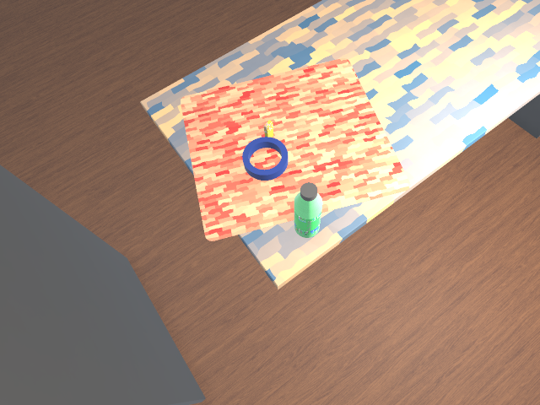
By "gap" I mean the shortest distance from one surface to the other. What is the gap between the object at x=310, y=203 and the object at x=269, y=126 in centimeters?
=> 21.0 cm
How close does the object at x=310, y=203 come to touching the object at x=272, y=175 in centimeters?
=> 11.0 cm
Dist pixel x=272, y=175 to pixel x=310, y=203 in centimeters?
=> 19.3 cm
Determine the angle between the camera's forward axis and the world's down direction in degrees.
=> 27 degrees
